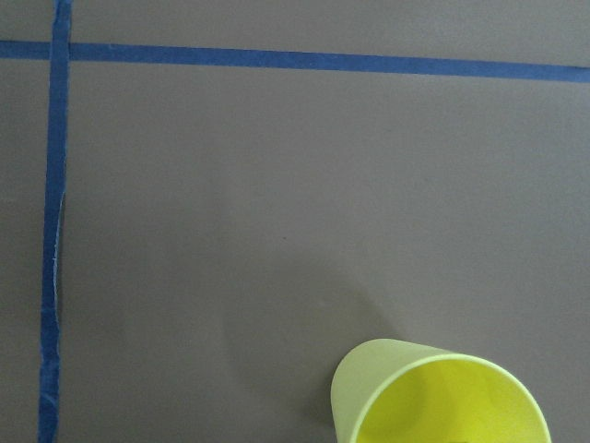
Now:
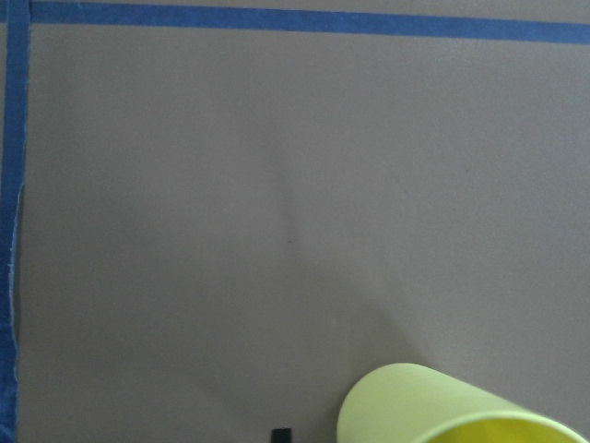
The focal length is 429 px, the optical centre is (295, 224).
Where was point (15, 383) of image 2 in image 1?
[57, 358]
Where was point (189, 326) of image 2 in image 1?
[203, 308]
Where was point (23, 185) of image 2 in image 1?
[64, 193]
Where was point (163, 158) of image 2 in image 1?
[180, 170]
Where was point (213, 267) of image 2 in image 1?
[222, 259]
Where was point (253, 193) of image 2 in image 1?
[254, 198]
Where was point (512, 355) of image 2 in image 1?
[465, 328]
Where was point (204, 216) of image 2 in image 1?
[214, 218]
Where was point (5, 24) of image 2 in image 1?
[48, 61]
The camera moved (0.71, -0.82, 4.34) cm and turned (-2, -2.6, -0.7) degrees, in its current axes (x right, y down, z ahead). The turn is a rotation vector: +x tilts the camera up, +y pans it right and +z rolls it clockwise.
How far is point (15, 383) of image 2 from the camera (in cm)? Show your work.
In image 1: (57, 358)
Lens distortion: small
With the camera's turn undone = (57, 358) rotated by (2, 2.6, 0.7) degrees = (83, 336)
Parallax in x = 83 - 15 = 68 px
Pixels from centre = 83 - 295 = -212 px
Depth = (focal length * move right - pixels from centre * move ahead) / parallax = (429 * 0.71 - (-212) * 4.34) / 68 = (304.59 - (-920.08)) / 68 = 1224.67 / 68 = 18.0 cm
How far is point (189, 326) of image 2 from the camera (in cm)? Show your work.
In image 1: (203, 308)
Lens distortion: small
With the camera's turn undone = (203, 308) rotated by (2, 2.6, 0.7) degrees = (223, 291)
Parallax in y = 291 - 326 = -35 px
Pixels from centre = 291 - 224 = 67 px
Depth = (focal length * move down - pixels from centre * move ahead) / parallax = (429 * (-0.82) - 67 * 4.34) / (-35) = (-351.78 - 290.78) / (-35) = -642.56 / (-35) = 18.4 cm
